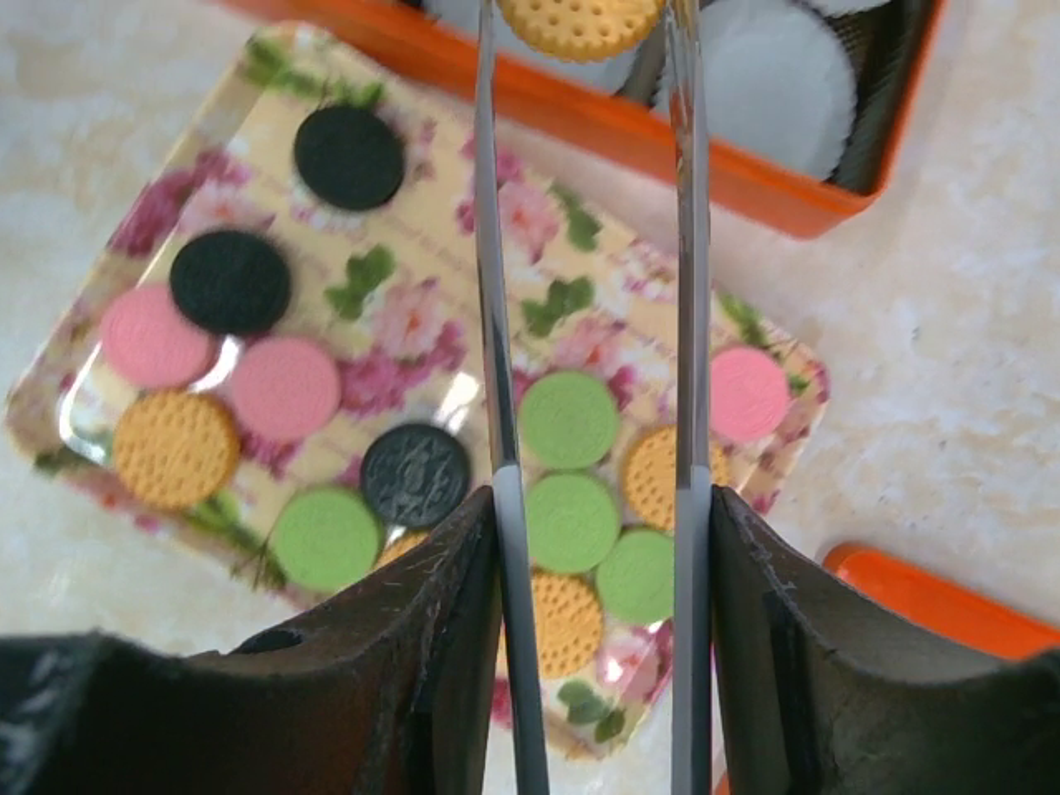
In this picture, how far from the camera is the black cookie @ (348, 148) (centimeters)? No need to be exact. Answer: 31 centimeters.
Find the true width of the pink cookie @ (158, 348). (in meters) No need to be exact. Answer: 0.05 meters.
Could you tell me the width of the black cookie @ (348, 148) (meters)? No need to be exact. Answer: 0.05 meters.
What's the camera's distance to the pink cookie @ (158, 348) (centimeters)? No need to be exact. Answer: 30 centimeters.
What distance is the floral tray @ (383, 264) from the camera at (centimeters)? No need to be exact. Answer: 31 centimeters.
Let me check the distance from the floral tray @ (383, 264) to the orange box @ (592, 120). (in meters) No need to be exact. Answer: 0.11 meters.
